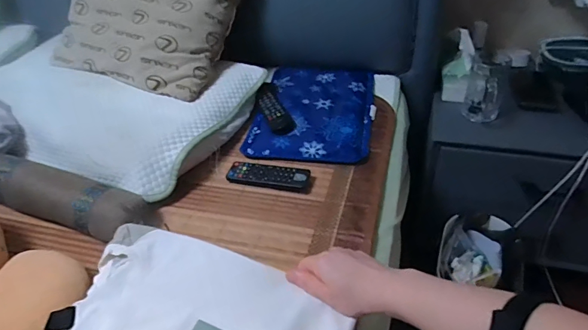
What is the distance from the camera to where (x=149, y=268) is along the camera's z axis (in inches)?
18.32

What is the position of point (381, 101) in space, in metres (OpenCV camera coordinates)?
(0.201, -0.145, 0.961)

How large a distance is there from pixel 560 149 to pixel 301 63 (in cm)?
62.3

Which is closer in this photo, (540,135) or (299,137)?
(299,137)

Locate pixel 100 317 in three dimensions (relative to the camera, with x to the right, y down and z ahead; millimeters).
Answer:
(-197, 156, 432)

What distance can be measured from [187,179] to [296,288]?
1.327 ft

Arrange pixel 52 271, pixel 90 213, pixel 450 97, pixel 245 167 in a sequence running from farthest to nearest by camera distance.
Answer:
pixel 450 97 > pixel 245 167 > pixel 90 213 > pixel 52 271

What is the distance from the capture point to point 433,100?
1044 millimetres

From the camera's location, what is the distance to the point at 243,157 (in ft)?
2.74

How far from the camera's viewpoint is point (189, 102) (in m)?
0.87

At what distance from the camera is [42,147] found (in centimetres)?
84.0

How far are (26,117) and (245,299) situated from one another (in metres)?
0.75

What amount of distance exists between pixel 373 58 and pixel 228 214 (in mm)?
563

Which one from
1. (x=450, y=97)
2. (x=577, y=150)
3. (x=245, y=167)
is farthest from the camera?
(x=450, y=97)

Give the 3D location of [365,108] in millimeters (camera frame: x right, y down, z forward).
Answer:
(159, -125, 929)

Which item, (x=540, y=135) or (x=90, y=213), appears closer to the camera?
(x=90, y=213)

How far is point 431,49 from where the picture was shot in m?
1.00

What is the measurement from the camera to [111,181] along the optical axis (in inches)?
29.19

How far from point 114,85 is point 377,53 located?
2.010ft

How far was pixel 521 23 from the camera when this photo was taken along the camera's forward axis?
1.21 metres

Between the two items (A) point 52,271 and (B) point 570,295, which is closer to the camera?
(A) point 52,271

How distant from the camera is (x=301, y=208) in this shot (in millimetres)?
707

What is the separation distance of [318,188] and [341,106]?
0.25m
